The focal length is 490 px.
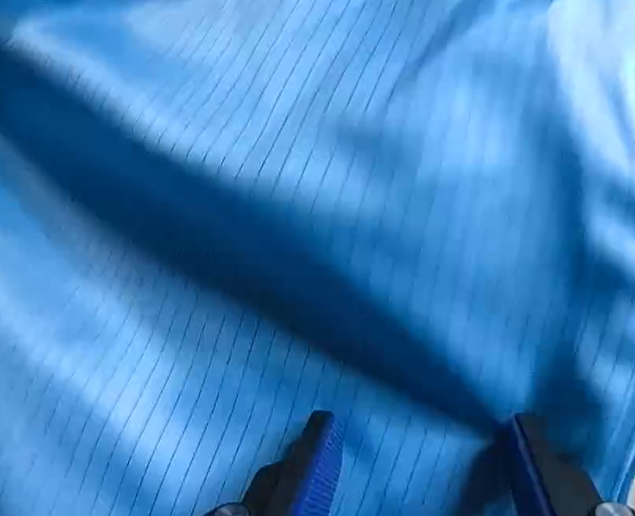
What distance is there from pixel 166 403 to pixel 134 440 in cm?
1.3

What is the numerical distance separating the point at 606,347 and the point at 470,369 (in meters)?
0.033

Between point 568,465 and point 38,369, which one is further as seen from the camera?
point 38,369

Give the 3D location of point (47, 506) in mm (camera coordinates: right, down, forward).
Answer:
(-77, 63, 103)

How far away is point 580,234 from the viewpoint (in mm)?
107

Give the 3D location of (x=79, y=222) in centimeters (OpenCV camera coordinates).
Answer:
(-7.5, -1.2, 13.8)

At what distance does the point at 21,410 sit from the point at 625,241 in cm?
16.7

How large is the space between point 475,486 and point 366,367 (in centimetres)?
3.9

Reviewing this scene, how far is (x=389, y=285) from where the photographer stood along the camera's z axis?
110mm

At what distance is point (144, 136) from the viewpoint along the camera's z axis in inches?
4.98

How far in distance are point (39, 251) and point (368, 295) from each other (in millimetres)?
104

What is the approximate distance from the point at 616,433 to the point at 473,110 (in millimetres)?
90

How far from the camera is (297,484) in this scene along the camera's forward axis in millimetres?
86

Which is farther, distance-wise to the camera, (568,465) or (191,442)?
(191,442)

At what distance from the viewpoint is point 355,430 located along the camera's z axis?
0.361ft

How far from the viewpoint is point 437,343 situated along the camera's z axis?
107 millimetres

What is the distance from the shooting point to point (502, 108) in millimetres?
120

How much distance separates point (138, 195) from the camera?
0.132 m

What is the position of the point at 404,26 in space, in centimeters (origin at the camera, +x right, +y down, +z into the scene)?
(2.3, -7.1, 13.4)

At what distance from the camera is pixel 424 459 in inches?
4.13

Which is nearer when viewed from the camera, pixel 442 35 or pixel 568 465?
pixel 568 465
